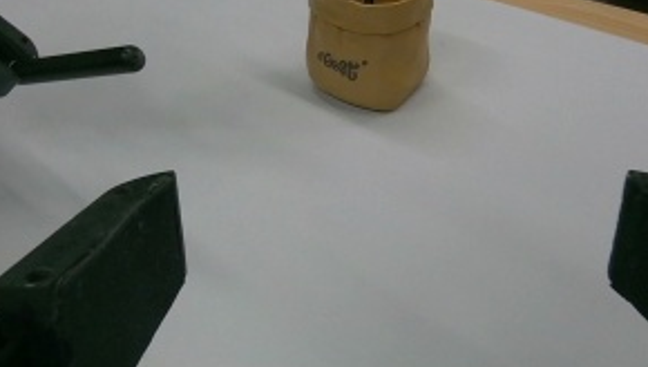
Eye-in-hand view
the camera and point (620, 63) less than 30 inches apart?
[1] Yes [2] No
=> 1
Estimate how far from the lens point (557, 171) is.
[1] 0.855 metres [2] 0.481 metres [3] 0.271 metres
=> 3
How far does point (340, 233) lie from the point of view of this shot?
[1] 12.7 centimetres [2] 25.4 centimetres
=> 2
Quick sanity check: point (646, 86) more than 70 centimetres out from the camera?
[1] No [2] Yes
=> 1
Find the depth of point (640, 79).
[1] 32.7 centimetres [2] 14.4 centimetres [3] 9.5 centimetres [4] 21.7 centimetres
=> 1
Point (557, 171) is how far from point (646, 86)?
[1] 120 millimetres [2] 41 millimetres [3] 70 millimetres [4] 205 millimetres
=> 1
